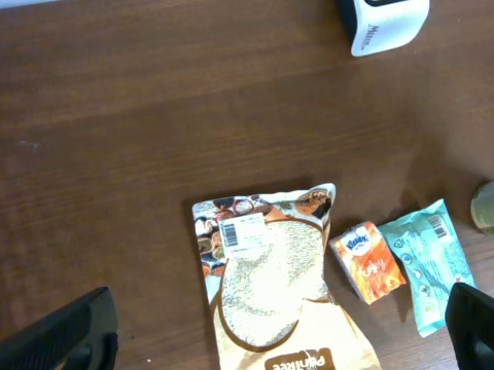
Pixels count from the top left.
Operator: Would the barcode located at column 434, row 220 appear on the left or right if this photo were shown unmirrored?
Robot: right
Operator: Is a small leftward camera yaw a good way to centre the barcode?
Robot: no
